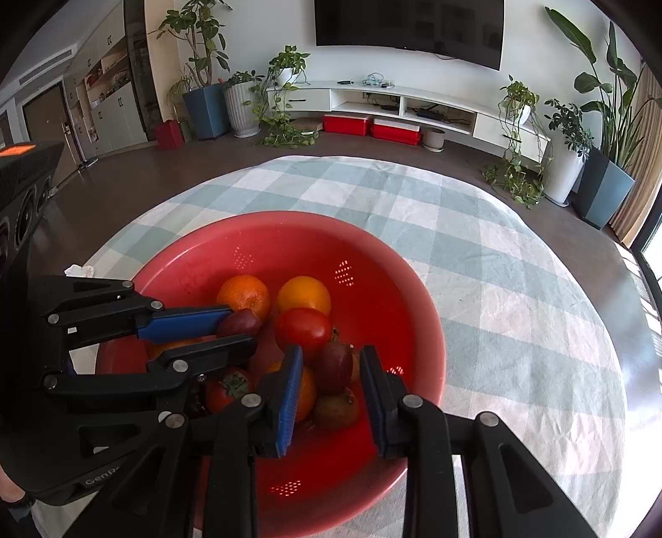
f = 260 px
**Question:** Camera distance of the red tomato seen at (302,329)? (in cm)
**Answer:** The camera sees the red tomato seen at (302,329) at a depth of 13.1 centimeters.

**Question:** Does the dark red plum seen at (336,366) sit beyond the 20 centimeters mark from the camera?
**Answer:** no

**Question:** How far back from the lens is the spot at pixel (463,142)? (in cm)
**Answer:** The range from the camera to the spot at pixel (463,142) is 168.1 centimeters.

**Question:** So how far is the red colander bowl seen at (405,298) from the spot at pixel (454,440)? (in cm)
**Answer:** The spot at pixel (454,440) lies at a distance from the red colander bowl seen at (405,298) of about 8.2 centimeters.

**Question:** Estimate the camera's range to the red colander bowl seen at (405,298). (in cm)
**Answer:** Seen from the camera, the red colander bowl seen at (405,298) lies at a depth of 13.5 centimeters.

